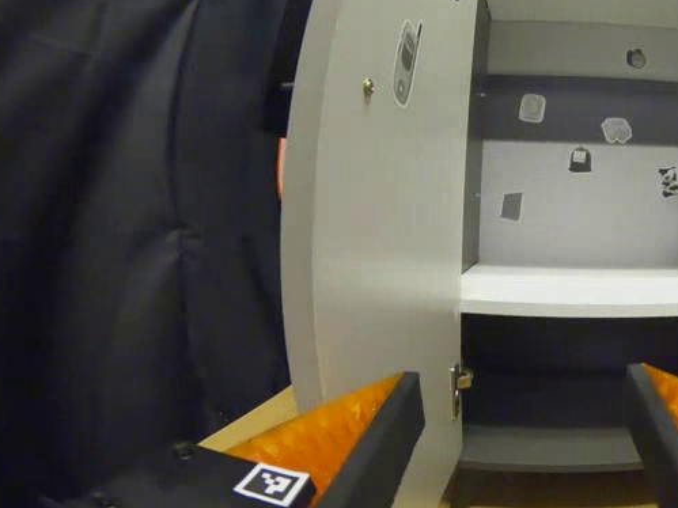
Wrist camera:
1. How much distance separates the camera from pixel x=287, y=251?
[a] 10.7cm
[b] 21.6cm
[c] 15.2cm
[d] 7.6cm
[c] 15.2cm
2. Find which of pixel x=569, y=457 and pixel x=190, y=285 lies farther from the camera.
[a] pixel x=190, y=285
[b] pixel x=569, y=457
[a] pixel x=190, y=285
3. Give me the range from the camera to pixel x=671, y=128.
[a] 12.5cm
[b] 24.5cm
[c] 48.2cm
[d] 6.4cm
[c] 48.2cm
